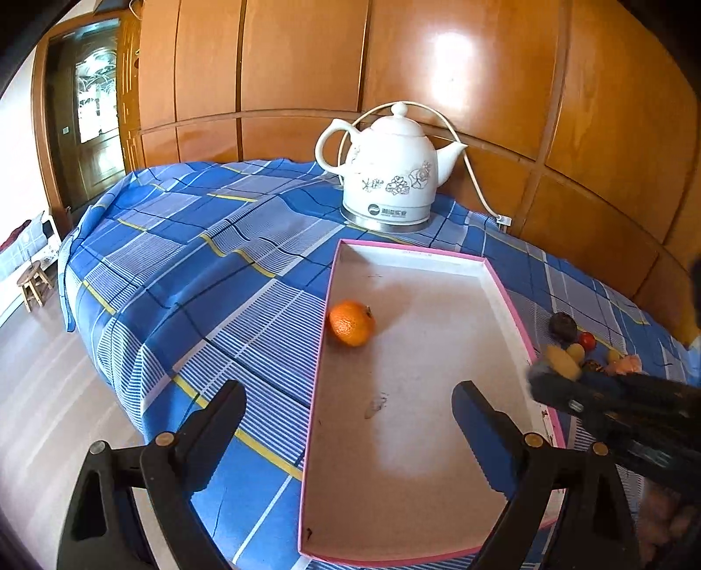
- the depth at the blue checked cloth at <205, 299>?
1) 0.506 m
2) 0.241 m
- 2) 0.241 m
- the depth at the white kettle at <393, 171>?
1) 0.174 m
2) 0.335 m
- 2) 0.335 m
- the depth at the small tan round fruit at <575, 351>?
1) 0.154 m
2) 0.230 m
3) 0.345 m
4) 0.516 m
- 2) 0.230 m
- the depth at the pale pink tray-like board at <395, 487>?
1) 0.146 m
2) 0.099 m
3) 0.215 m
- 1) 0.146 m
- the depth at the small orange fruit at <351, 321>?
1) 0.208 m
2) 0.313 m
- 1) 0.208 m
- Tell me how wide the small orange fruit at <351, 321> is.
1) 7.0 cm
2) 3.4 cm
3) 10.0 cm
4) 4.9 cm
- 2) 3.4 cm
